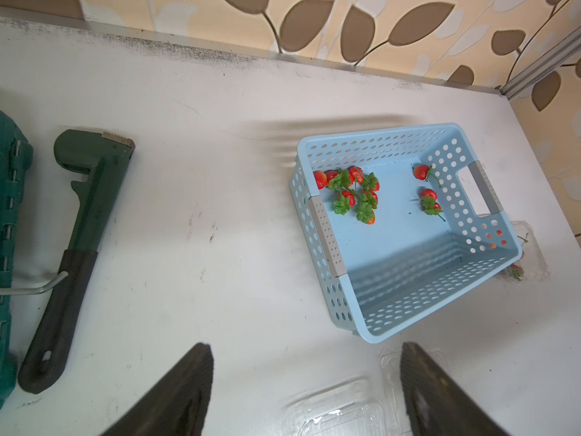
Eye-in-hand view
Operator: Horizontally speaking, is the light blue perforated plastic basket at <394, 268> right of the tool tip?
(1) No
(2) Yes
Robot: 2
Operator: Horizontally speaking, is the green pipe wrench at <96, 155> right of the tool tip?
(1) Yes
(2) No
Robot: 2
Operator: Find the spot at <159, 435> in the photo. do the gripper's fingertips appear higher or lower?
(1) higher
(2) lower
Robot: 1
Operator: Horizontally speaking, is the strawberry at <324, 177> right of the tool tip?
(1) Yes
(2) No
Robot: 1
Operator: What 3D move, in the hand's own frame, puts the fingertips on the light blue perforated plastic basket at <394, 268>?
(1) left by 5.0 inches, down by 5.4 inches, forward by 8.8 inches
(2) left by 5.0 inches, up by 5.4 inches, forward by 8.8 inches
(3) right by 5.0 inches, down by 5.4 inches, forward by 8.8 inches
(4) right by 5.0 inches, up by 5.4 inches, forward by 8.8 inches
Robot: 3
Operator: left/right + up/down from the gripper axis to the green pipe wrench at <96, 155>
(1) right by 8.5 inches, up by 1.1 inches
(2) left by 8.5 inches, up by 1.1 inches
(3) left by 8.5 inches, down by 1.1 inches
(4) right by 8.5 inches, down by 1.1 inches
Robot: 2
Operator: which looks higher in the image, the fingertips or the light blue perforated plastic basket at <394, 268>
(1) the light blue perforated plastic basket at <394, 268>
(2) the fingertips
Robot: 1
